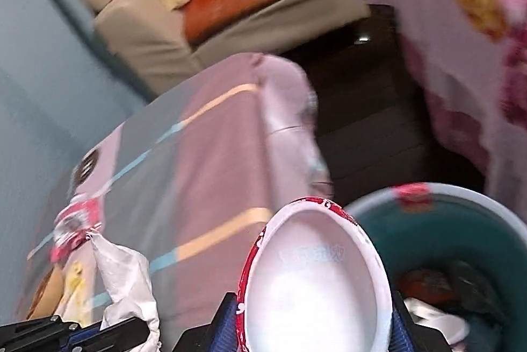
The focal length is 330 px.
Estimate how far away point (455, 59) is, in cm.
37.4
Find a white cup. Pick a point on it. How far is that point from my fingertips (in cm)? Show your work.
Where the fingertips would meet: pixel (315, 309), depth ≈ 12.9 cm
White cup: pixel (318, 301), depth ≈ 11.6 cm
Ahead = object depth - fingertip depth = 11.6 - 12.9 = -1.3 cm
Right of the fingertips ≈ 0.1 cm
Down from the fingertips ≈ -0.7 cm
Straight-line distance = √(ahead² + right² + down²) = √((-1.3)² + 0.1² + (-0.7)²) = 1.5 cm
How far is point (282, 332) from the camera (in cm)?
10.9
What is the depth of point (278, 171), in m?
0.444
